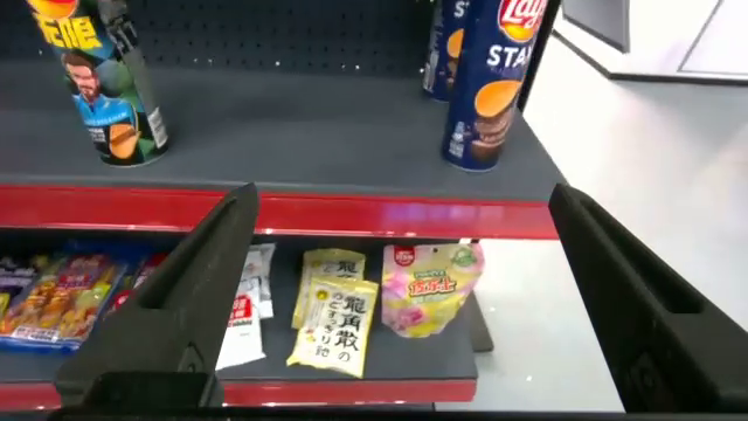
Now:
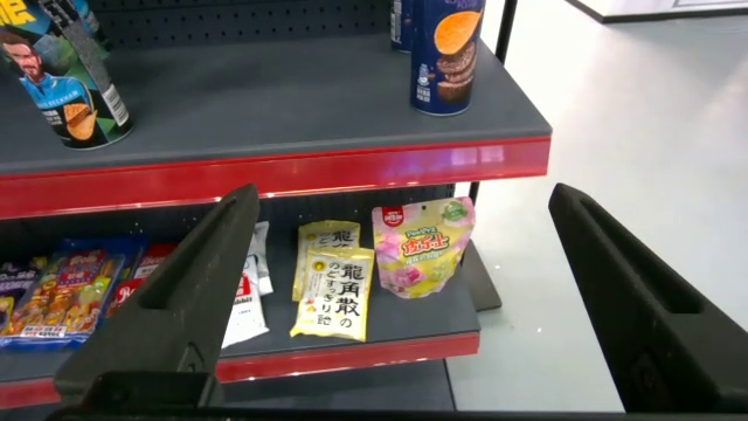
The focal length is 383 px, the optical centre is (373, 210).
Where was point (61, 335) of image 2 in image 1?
[53, 339]
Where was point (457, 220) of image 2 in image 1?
[466, 266]
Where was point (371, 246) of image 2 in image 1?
[376, 281]
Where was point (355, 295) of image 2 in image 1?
[356, 329]
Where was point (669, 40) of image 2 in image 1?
[673, 103]
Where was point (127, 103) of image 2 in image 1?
[167, 125]
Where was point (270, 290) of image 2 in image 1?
[271, 315]
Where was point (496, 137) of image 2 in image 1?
[518, 198]
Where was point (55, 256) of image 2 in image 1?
[56, 256]
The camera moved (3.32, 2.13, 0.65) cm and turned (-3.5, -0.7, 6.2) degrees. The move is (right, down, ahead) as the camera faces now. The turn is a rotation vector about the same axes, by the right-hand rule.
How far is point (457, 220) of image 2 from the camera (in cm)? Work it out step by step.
Match in image 1: (466, 266)
Lens distortion: small
With the camera's turn undone = (466, 266) rotated by (3.5, 0.7, -6.2) degrees = (475, 232)
Shift in x = 475 - 457 = 18 px
Pixels from centre = 475 - 373 = 102 px
Depth = (focal length * move right - pixels from centre * move ahead) / shift = (383 * 3.32 - 102 * 0.65) / 18 = (1271.56 - 66.3) / 18 = 1205.26 / 18 = 67.0 cm
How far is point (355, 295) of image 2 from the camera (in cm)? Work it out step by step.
Match in image 1: (356, 329)
Lens distortion: small
With the camera's turn undone = (356, 329) rotated by (3.5, 0.7, -6.2) degrees = (372, 305)
Shift in x = 372 - 355 = 17 px
Pixels from centre = 372 - 373 = -1 px
Depth = (focal length * move right - pixels from centre * move ahead) / shift = (383 * 3.32 - (-1) * 0.65) / 17 = (1271.56 - (-0.65)) / 17 = 1272.21 / 17 = 74.8 cm
